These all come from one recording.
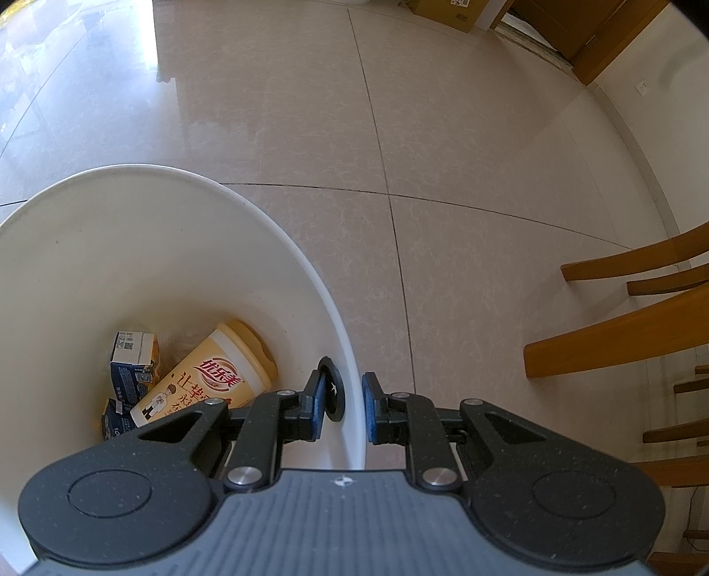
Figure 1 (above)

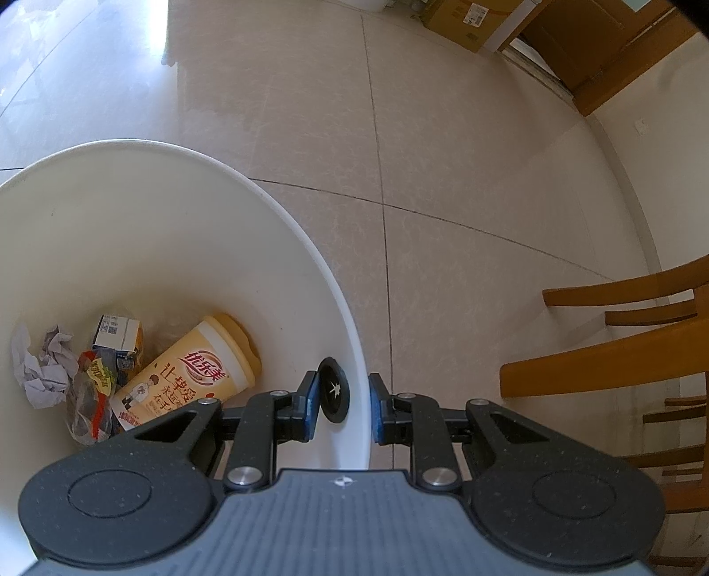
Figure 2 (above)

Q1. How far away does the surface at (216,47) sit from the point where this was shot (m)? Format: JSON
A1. {"result_m": 0.473}

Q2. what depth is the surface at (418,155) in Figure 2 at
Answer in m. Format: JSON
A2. {"result_m": 0.579}

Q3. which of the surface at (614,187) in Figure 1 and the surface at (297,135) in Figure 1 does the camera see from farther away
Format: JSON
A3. {"result": "surface at (614,187) in Figure 1"}

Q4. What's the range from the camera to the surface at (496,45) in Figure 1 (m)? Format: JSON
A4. {"result_m": 0.876}

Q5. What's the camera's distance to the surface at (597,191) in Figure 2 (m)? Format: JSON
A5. {"result_m": 1.005}

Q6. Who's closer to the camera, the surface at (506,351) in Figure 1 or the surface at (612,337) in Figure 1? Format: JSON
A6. {"result": "surface at (612,337) in Figure 1"}

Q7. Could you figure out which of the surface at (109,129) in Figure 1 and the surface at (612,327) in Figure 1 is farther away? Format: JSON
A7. {"result": "surface at (109,129) in Figure 1"}

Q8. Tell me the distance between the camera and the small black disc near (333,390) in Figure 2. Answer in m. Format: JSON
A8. {"result_m": 0.134}

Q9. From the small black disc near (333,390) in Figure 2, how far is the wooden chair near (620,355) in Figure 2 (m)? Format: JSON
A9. {"result_m": 0.412}

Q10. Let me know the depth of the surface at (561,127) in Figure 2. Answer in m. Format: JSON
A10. {"result_m": 1.015}

